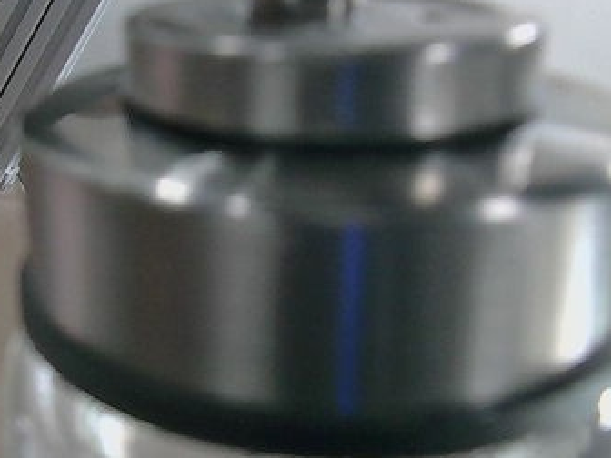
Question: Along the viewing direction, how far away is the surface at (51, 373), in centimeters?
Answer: Approx. 32.1 cm.

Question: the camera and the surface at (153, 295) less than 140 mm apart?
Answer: No.

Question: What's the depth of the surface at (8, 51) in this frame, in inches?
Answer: Approx. 22.9 in.

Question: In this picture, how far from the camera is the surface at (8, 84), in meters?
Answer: Approx. 0.589 m.

